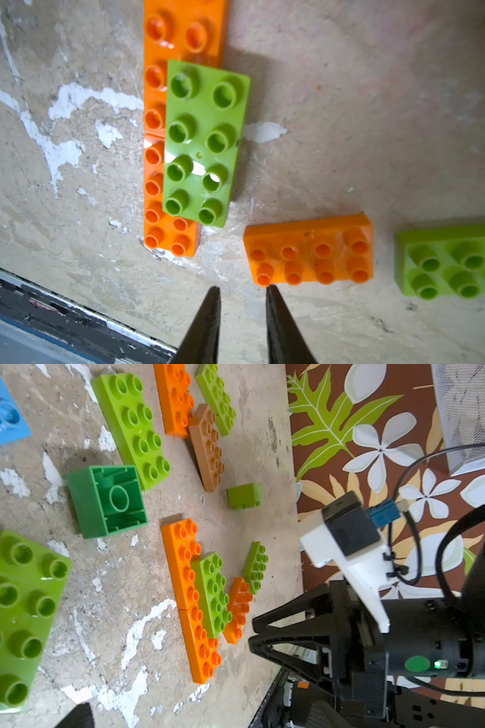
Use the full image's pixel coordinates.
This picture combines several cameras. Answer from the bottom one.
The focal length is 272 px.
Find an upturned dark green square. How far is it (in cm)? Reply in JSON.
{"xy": [107, 501], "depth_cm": 13.9}
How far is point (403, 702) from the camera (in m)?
0.349
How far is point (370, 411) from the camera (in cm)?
58.9
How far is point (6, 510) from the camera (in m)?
0.117
